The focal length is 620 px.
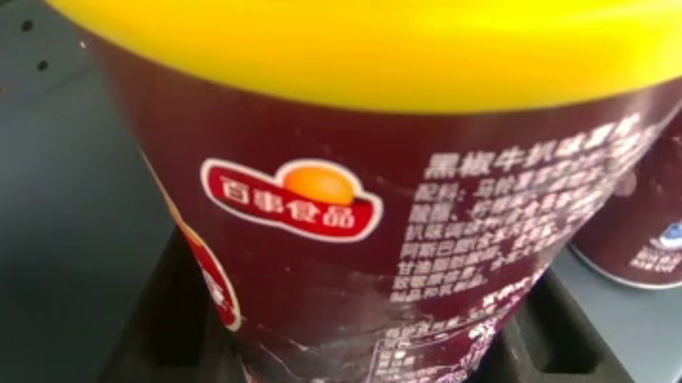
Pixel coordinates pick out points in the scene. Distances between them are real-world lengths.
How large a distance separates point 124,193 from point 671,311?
0.807ft

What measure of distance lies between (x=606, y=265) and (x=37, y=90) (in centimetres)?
26.4

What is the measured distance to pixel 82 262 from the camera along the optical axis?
25.0 centimetres

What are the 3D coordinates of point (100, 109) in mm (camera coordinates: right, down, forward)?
(-116, -39, 291)

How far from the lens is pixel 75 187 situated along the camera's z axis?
0.267 meters

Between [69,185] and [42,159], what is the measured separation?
0.063 feet

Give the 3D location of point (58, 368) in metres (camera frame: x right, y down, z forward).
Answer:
(-0.107, 0.067, 0.224)

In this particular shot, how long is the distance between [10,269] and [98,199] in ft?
0.153

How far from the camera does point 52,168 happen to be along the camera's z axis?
0.885 ft

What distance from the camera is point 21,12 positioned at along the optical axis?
25.2 cm

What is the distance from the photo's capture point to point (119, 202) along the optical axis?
0.268m

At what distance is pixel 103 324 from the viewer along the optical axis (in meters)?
0.237

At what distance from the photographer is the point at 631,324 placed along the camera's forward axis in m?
0.273

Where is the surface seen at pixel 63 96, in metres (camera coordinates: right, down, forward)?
(-0.133, -0.046, 0.290)

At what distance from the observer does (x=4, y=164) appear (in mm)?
265

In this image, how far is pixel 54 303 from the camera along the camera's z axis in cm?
23.8
